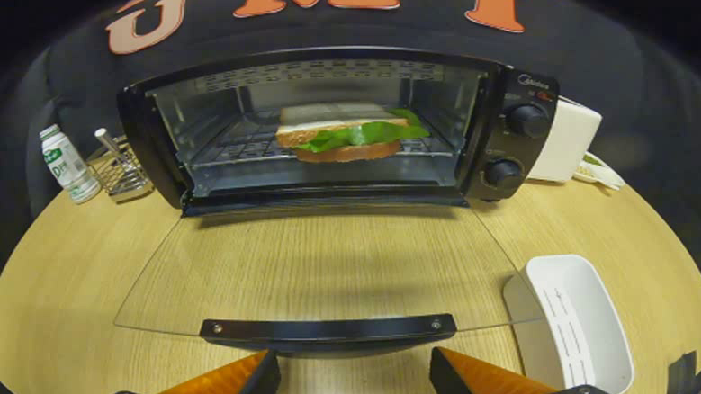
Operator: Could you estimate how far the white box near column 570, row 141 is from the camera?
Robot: I'd estimate 30.0 cm.
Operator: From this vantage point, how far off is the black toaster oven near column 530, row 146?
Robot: It's 23.4 cm away.
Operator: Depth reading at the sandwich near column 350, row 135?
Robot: The depth is 24.1 cm.
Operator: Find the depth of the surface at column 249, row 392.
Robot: Looks like 8.7 cm.
